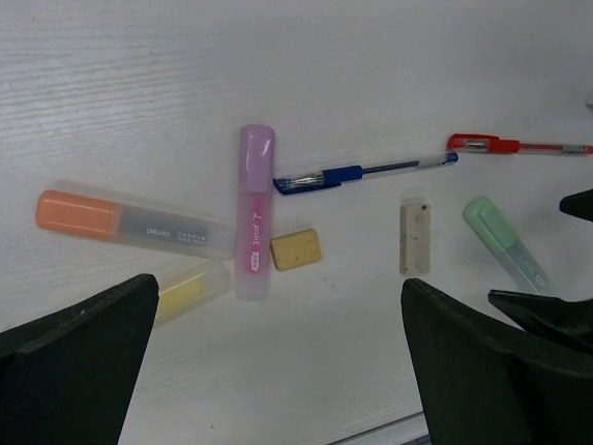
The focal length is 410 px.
Question: what length is the pink marker
Answer: 11.9 centimeters

Question: For a two-finger grasp, how wide is the pink marker?
Answer: 2.3 centimeters

Question: From the camera's point of view, which is nearer: the red pen @ (463, 143) or the pink marker?
Answer: The pink marker

Question: Using depth, how far is the pink marker @ (258, 138) from the blue pen @ (327, 179)?
Answer: 5.6 centimeters

Question: Camera-to-blue pen @ (327, 179) range?
Answer: 28.5 centimeters

